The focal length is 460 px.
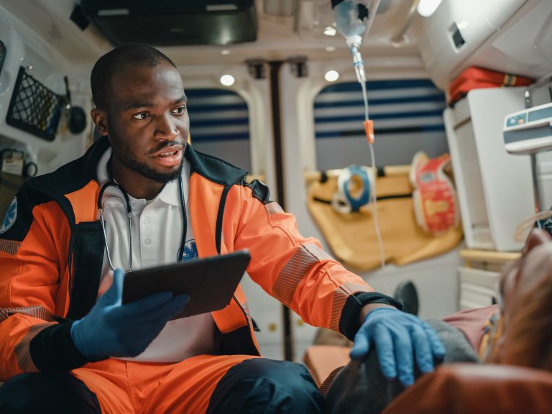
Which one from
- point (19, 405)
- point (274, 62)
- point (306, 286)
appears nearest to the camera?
point (19, 405)

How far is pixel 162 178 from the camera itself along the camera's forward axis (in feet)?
5.41

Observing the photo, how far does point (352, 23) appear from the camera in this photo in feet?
7.88

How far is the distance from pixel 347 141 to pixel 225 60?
0.95m

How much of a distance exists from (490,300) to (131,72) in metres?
2.03

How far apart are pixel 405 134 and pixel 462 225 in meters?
0.71

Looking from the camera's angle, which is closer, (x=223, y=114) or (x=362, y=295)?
(x=362, y=295)

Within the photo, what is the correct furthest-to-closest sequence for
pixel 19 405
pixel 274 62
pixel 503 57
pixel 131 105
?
pixel 274 62 → pixel 503 57 → pixel 131 105 → pixel 19 405

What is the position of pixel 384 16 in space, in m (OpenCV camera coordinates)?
(0.64, -1.13, 2.68)

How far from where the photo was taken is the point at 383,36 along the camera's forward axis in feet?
9.36

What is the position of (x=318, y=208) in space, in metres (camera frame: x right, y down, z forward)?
(0.27, 0.01, 2.91)

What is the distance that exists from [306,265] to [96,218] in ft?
2.24

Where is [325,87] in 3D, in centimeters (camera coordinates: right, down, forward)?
(34, -81, 309)

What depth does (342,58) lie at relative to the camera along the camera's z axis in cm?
301

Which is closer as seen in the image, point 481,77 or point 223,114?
point 481,77

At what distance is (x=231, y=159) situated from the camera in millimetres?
3094

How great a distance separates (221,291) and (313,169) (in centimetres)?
189

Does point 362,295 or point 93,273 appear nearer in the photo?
point 362,295

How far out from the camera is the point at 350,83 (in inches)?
122

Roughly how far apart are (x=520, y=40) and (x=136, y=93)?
1745 mm

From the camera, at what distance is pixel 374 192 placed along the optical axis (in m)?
2.79

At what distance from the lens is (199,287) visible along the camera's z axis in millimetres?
1141

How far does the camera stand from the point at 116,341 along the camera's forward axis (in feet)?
3.56
